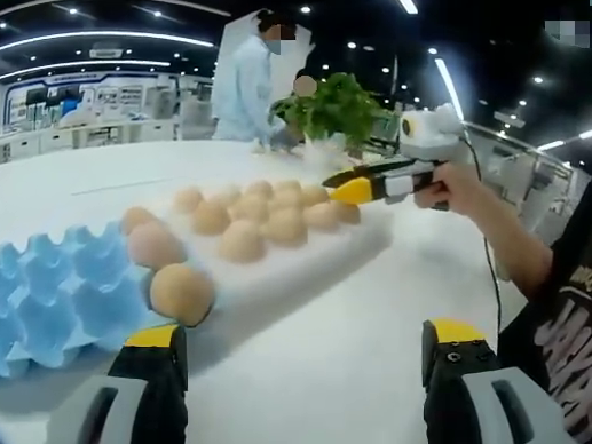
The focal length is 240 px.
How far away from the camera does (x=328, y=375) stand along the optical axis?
0.419 ft

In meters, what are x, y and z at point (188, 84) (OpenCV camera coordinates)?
(-2.362, -2.982, 4.284)

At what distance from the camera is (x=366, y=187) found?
0.903 ft

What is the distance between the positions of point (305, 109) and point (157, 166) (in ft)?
1.617

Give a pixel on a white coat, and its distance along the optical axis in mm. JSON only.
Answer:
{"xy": [244, 84], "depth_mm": 1038}

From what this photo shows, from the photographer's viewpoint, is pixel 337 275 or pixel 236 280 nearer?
pixel 236 280

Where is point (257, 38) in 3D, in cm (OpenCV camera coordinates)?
(-21.1, -96.8, 100.1)

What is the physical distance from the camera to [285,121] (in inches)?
34.90

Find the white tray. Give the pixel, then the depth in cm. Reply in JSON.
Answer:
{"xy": [301, 267], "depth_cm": 19.4}

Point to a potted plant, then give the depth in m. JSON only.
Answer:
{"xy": [336, 106], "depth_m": 0.676}

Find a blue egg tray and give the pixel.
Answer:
[32, 301]

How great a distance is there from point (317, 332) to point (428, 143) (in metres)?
0.256

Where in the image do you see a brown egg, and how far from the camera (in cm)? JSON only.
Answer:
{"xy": [181, 293], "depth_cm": 12.1}

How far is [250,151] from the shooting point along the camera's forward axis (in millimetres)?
918

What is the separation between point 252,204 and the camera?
0.249 m

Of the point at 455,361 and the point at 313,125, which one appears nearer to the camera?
the point at 455,361

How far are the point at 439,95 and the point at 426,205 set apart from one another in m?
5.083

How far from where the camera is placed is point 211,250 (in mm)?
187

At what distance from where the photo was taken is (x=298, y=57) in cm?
323.9

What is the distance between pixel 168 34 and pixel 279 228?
17.463 feet

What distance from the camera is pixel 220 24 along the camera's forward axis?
121.71 inches

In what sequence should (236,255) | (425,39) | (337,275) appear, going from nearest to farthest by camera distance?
1. (236,255)
2. (337,275)
3. (425,39)
